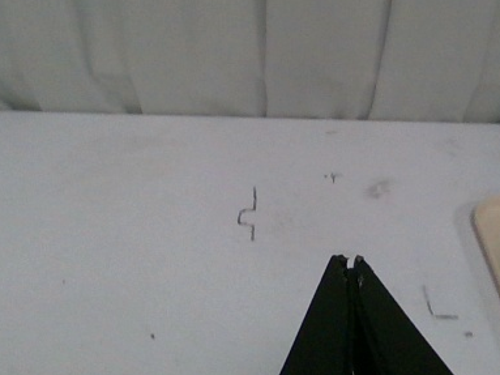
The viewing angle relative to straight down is 52 deg.
